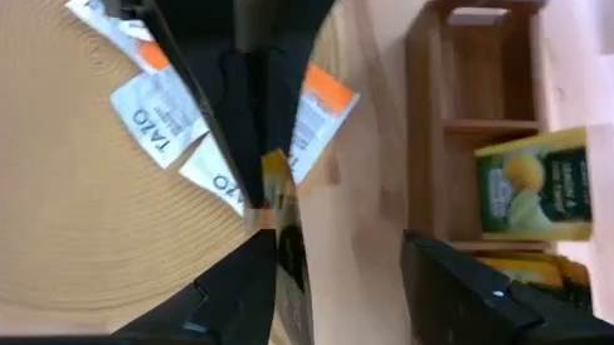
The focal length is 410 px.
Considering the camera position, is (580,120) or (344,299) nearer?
(344,299)

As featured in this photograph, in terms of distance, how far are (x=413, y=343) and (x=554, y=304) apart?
0.238m

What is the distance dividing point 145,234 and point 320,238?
0.121 metres

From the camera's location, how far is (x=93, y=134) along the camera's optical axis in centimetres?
28.8

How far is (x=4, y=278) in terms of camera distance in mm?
272

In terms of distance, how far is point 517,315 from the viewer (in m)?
0.063

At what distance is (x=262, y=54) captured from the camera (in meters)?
0.123

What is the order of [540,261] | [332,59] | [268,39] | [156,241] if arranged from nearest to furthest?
[268,39] < [540,261] < [156,241] < [332,59]

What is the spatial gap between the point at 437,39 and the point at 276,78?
18.5 cm

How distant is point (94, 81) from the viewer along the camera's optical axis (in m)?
0.294

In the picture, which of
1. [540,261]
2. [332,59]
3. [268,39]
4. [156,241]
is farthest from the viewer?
[332,59]

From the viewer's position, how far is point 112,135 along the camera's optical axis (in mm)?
289

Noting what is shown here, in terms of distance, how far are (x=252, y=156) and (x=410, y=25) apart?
8.77 inches

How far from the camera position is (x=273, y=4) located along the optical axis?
0.113 metres

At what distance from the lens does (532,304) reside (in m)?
0.067

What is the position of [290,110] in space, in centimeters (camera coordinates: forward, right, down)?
(12.6, -0.5, -1.9)

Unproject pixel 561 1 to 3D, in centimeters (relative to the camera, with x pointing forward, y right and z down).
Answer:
(32.9, 20.4, -13.6)

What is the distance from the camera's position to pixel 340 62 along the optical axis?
310 mm

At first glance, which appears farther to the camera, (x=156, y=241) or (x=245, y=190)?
(x=156, y=241)

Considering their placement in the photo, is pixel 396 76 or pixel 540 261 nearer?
pixel 540 261

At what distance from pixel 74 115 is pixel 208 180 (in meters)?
0.106

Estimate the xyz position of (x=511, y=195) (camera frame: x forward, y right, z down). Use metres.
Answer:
(0.269, 0.134, 0.015)
